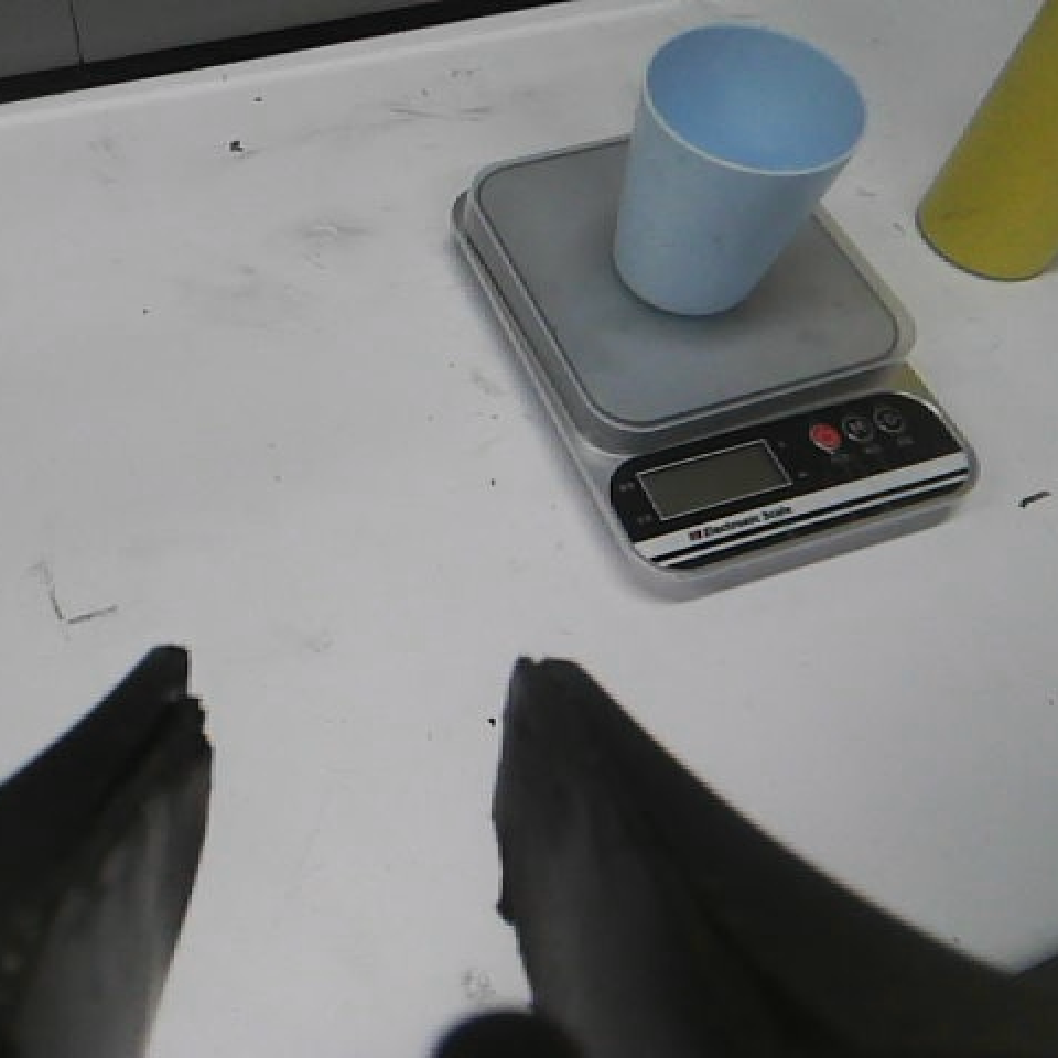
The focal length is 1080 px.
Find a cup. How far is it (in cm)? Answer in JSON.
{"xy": [748, 131], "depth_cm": 40.0}
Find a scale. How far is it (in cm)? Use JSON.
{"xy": [757, 439], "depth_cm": 40.8}
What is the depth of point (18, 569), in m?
0.39
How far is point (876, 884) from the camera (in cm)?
34.3
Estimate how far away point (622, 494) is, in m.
0.39
